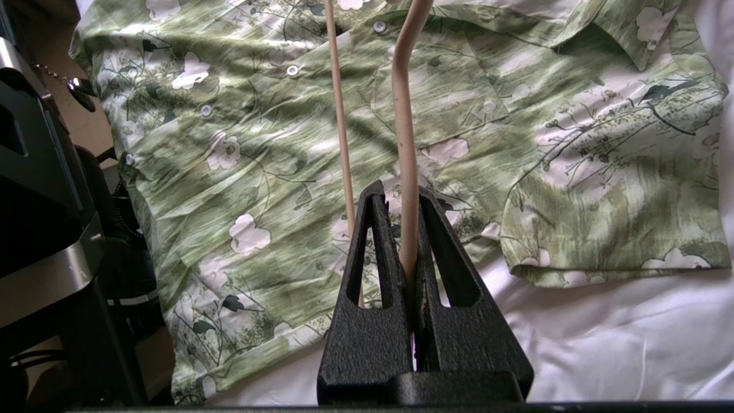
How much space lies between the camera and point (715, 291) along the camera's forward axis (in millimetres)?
286

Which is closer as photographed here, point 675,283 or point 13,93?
point 675,283

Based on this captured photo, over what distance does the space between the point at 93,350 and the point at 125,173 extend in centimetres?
19.4

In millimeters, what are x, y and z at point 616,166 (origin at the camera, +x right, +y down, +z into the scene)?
(211, -35, 313)

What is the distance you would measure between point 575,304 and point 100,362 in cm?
44.6

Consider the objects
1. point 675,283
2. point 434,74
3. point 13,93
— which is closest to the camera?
point 675,283

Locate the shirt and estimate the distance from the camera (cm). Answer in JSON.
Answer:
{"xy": [515, 126], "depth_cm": 34.7}

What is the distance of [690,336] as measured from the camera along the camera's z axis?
11.21 inches

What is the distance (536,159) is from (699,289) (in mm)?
160

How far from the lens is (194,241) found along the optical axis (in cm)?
37.8

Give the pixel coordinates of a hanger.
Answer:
(403, 132)

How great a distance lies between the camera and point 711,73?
297 millimetres

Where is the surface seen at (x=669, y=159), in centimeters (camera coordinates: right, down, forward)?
(24.2, -3.9, 29.5)

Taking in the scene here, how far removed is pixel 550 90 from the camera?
0.344 meters

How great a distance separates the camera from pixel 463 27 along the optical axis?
14.61 inches

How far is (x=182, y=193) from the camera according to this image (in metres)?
0.393

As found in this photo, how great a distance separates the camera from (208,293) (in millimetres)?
362

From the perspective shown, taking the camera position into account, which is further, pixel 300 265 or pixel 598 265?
pixel 300 265

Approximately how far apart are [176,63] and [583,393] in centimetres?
52.9
